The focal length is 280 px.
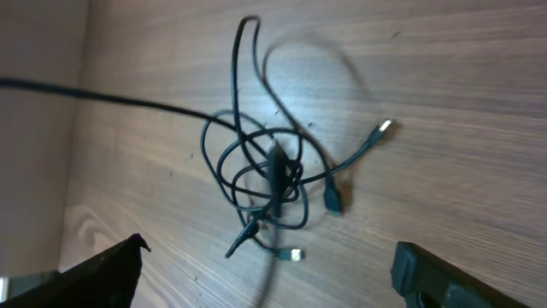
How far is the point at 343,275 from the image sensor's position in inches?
12.71

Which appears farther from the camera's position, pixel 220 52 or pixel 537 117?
pixel 220 52

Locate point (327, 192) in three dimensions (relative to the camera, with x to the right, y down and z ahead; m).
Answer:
(0.068, 0.046, 0.333)

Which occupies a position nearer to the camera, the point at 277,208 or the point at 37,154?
the point at 277,208

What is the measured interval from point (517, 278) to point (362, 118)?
0.653ft

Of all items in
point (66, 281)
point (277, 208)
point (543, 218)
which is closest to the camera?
point (66, 281)

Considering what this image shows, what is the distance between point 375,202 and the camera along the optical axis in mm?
305

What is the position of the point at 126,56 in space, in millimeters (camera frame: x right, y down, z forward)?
(-334, -224, 635)

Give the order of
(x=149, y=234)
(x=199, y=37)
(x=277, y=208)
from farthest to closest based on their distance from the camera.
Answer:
(x=149, y=234) → (x=199, y=37) → (x=277, y=208)

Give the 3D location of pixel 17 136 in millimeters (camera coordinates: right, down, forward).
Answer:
(-642, -43, 696)

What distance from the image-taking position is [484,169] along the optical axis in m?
0.251

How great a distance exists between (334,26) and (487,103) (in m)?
0.186

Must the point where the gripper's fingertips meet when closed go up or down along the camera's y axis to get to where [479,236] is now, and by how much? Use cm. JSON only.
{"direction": "down", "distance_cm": 4.1}

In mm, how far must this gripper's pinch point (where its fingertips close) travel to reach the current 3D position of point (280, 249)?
294

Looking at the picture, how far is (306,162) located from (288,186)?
0.040 metres

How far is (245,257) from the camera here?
408 mm

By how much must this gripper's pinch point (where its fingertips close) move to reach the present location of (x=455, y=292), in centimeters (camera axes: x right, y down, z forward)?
(4.5, -0.1, -2.9)

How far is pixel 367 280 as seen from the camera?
307 mm

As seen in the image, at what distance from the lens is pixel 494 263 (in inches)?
9.62

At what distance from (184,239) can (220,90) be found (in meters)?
0.269

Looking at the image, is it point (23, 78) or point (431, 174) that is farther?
point (23, 78)

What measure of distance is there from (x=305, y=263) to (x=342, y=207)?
9.0 cm

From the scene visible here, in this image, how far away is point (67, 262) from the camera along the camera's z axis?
784mm

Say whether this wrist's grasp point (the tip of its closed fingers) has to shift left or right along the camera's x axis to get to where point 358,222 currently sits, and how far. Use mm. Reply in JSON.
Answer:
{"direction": "right", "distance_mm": 100}

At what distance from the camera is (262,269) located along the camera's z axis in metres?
0.389

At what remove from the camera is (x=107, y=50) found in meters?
0.693

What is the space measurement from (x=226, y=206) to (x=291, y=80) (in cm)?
21.4
